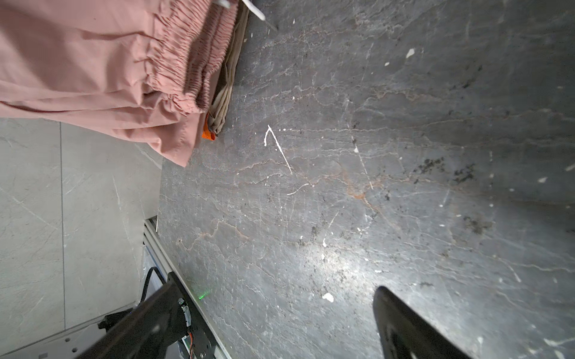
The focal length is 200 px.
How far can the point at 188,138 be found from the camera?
0.287 meters

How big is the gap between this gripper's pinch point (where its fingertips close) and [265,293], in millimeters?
198

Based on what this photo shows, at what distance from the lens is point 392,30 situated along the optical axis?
0.534ft

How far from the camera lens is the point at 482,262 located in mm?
132

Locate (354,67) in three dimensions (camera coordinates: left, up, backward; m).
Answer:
(-0.071, 0.096, -0.184)

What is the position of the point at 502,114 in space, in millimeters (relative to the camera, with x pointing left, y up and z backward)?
(-139, 38, -125)

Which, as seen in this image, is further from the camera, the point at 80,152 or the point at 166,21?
the point at 80,152

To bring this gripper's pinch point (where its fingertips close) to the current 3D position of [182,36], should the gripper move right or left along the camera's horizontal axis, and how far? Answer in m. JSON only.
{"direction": "left", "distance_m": 0.098}

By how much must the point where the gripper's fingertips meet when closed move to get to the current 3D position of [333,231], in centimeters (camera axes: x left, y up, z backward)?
(-5.7, 0.2, -10.7)

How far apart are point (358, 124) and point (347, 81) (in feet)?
0.134

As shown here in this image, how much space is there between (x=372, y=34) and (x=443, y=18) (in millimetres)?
48

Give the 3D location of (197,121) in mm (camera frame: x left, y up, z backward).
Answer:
(110, 75, -279)

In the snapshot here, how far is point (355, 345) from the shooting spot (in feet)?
0.619

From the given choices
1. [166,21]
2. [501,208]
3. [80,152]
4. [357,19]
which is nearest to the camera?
[501,208]

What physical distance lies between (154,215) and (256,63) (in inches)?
22.26

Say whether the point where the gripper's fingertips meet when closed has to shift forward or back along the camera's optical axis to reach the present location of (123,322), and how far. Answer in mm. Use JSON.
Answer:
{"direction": "back", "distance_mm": 30}

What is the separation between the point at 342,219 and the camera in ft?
0.638

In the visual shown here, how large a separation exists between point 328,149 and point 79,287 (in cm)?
74.5

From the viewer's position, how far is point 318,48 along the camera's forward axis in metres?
0.208

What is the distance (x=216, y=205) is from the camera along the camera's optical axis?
34.3 centimetres

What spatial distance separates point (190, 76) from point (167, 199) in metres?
0.344

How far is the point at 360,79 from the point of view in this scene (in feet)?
0.592

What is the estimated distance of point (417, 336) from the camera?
0.071 meters

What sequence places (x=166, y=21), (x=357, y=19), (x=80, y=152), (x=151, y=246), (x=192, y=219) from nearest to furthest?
(x=357, y=19)
(x=166, y=21)
(x=192, y=219)
(x=80, y=152)
(x=151, y=246)

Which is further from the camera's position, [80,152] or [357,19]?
[80,152]

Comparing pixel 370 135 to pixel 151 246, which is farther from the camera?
pixel 151 246

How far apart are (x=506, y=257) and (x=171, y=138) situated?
0.345 metres
